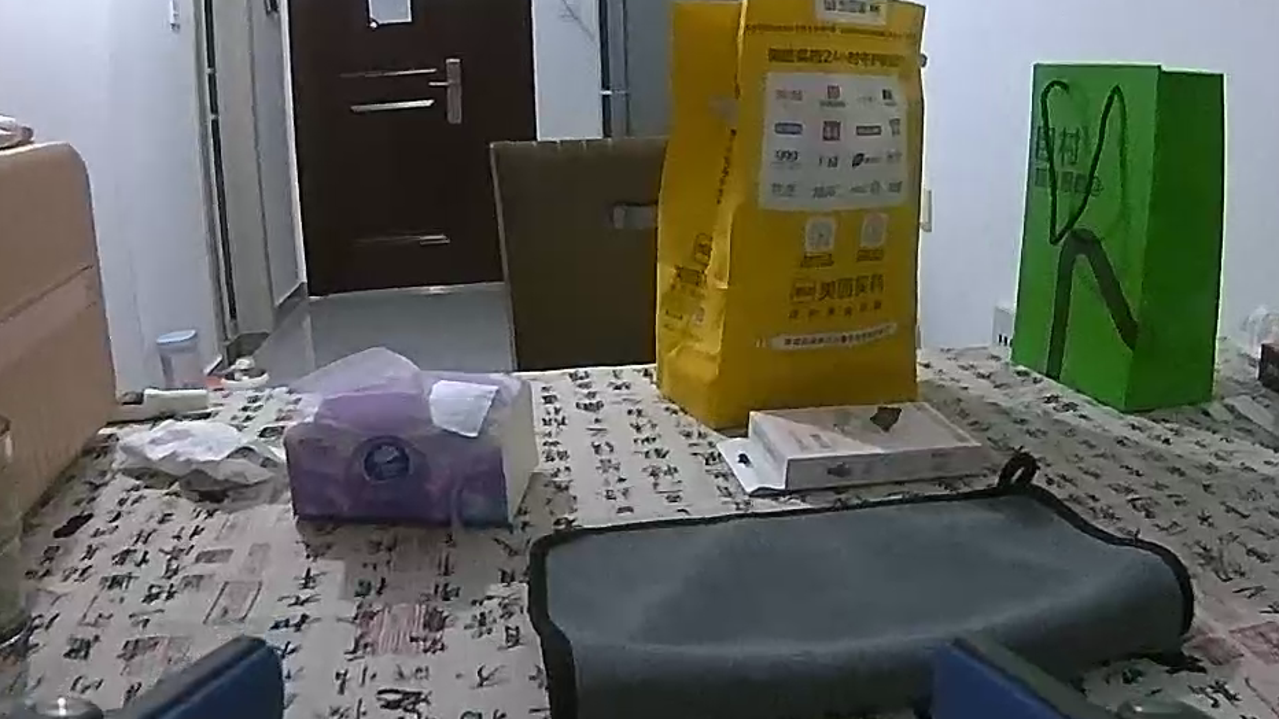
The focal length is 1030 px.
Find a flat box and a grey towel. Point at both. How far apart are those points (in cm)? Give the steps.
Flat box: pixel (866, 442), depth ≈ 62.8 cm
Grey towel: pixel (839, 607), depth ≈ 44.5 cm
Difference in the image plane ≈ 8.7 cm
Depth difference = 62.8 - 44.5 = 18.3 cm
Total distance = sqrt(difference in the image plane^2 + depth difference^2) = sqrt(8.7^2 + 18.3^2) = 20.3 cm
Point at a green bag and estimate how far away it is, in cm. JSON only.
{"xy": [1120, 236], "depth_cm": 72.1}
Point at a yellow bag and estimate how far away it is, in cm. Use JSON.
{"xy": [791, 209], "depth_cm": 67.2}
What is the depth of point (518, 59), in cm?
461.4
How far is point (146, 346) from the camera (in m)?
2.849
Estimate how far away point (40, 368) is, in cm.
60.1
